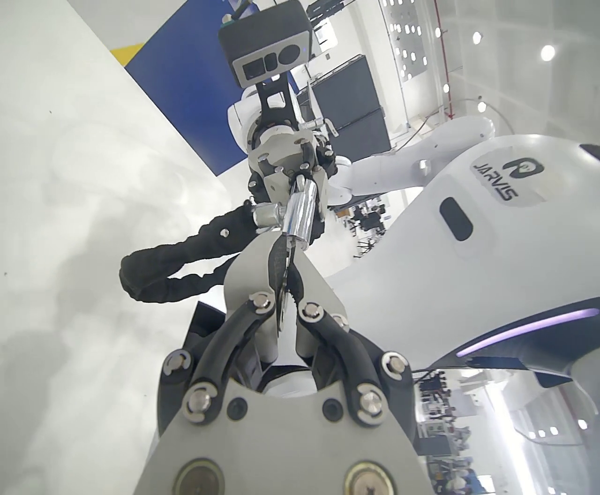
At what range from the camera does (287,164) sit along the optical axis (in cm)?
20.8

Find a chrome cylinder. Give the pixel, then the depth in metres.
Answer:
[298, 213], 0.139 metres

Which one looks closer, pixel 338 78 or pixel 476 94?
pixel 338 78

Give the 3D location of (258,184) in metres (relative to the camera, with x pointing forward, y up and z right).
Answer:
(0.208, 0.061, -0.026)

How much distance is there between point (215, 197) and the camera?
0.569 metres

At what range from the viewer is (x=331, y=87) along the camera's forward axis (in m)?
3.101

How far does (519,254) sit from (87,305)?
46.3cm

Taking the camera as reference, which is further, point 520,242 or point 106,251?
point 106,251

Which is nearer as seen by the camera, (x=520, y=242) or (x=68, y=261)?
(x=520, y=242)

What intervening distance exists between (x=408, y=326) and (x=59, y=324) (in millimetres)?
412

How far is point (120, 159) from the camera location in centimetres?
36.3

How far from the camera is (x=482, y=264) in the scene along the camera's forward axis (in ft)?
0.715

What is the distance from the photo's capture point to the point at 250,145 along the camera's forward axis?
27.1 cm

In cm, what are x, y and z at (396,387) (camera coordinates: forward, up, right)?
(6.4, -4.0, 3.3)

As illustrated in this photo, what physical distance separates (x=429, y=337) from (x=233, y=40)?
358mm

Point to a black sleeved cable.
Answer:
(174, 268)

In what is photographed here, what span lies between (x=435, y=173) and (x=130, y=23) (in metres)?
2.117

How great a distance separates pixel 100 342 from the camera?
0.843 ft

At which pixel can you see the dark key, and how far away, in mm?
[283, 281], 118 mm

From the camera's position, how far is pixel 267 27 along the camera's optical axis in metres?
0.153
